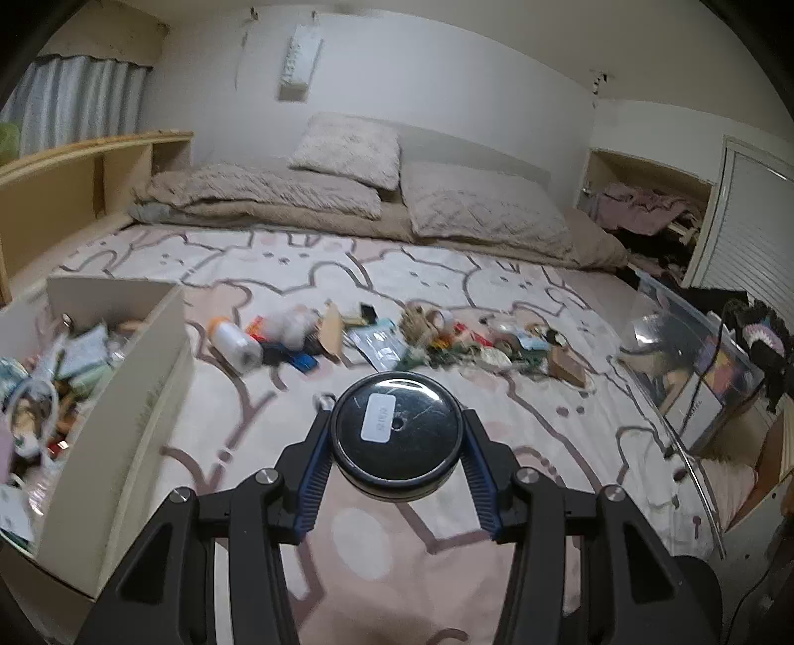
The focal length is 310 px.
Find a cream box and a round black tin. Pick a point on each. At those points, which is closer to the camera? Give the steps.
Cream box: at (134, 397), depth ≈ 17.2 cm
Round black tin: at (397, 437), depth ≈ 10.0 cm
Depths: 10.0 < 17.2
Answer: round black tin
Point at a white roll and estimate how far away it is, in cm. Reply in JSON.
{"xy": [236, 343], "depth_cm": 32.5}
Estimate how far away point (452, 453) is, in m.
0.096
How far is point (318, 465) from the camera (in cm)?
9.1
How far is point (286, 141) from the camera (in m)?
1.011
